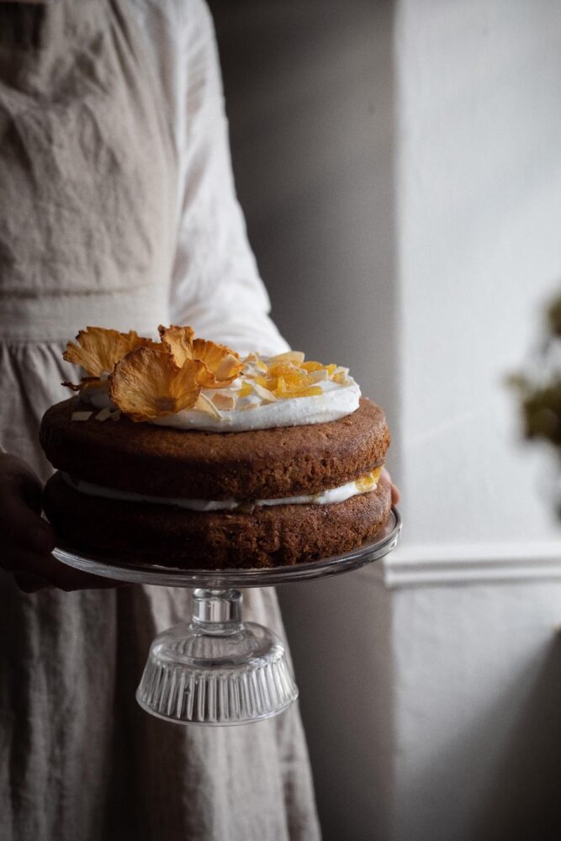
Find the depth of the whipped cream filling at <224, 505>. Use millimetres. Maybe 752 millimeters.
Camera-to-cake at <212, 455> range? Use millimetres. Depth: 740 millimeters.
Is the surface at <145, 445> or the surface at <236, 309> the nearer one? The surface at <145, 445> is closer.
